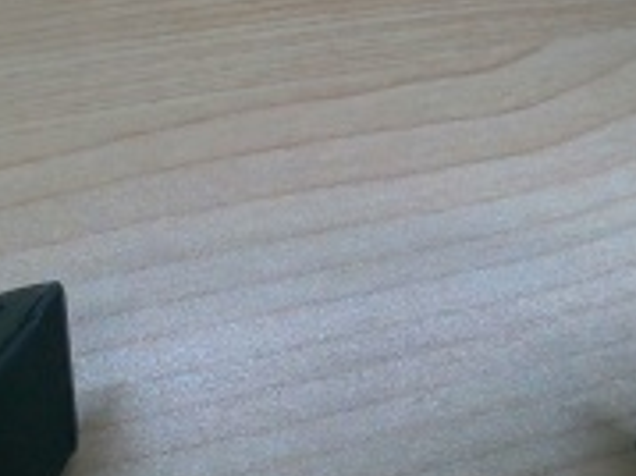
Q1. What distance is there between the spot at pixel (598, 374) and the spot at pixel (381, 456) in centimetres? No need to be exact. Leave out the unit.
A1. 3

Q2. What distance is there between the spot at pixel (630, 243) and the spot at pixel (37, 214) in centimetres? No need to be exact. Leave out the unit.
A2. 9

Q3. What distance is there between the spot at pixel (72, 108) and the spot at pixel (289, 222) in centimetres? No need to be exact. Leave out the unit.
A3. 4

